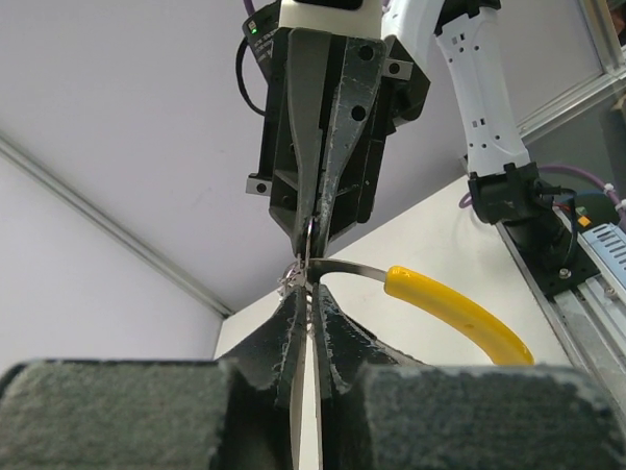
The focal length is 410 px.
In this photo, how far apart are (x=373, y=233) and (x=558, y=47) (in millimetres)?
475

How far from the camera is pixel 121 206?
939mm

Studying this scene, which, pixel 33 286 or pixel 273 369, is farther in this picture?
pixel 33 286

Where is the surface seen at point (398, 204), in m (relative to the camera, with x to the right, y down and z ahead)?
(0.192, -0.068, 0.924)

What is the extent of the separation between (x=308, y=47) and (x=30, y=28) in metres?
0.749

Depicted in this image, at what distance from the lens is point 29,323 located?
2.349ft

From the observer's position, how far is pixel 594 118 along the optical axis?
0.743 metres

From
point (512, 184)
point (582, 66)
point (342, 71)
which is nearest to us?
point (342, 71)

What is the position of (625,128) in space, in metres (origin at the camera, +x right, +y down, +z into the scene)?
(0.582, -0.198, 0.759)

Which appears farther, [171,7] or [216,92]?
[216,92]

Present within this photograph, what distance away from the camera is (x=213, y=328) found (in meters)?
1.075

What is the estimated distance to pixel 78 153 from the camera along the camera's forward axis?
0.857m

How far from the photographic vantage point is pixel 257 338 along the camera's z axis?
0.306 feet

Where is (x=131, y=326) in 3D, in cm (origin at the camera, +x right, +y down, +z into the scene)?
(-39.6, 20.0, 88.2)

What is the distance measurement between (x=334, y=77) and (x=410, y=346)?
19.57 inches

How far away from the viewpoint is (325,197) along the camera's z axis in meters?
0.186

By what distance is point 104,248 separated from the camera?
926mm

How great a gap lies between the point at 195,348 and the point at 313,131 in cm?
90.4

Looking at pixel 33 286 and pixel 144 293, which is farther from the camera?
pixel 144 293

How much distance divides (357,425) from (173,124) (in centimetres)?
85.8

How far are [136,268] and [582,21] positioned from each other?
3.351 feet

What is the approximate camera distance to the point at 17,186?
82.7 centimetres

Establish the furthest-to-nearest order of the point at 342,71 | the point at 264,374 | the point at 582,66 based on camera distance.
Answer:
the point at 582,66
the point at 342,71
the point at 264,374
